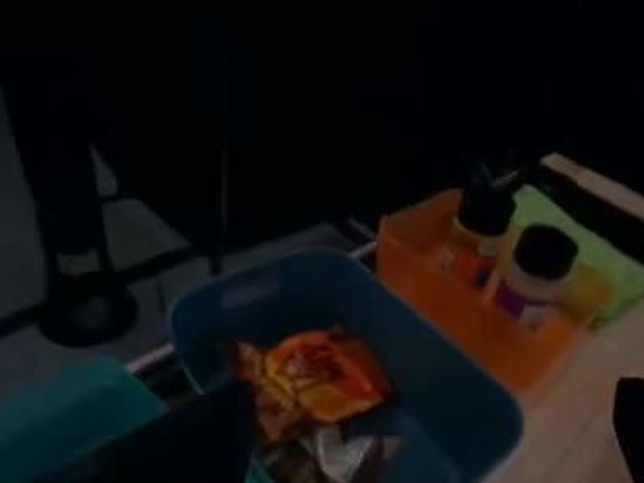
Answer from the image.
If this photo were printed and then turned round through a half circle, which side would the orange bin at (517, 351) be on, left or right?
1: left
2: right
1: left
Suppose a toy car drives from the blue bin at (452, 415) straight to the photo's right side. Does it have to cross the middle of the photo?
1: yes
2: no
2: no
If you swept your gaze across the photo from one side edge to the other, which edge, right or left, should you start from to reach the orange bin at (517, 351) as late as possible?
1: left
2: right
1: left
If the image were mistakenly rotated a full 360 degrees, which side of centre would the blue bin at (452, 415) land on, left or right?
1: left
2: right
2: right
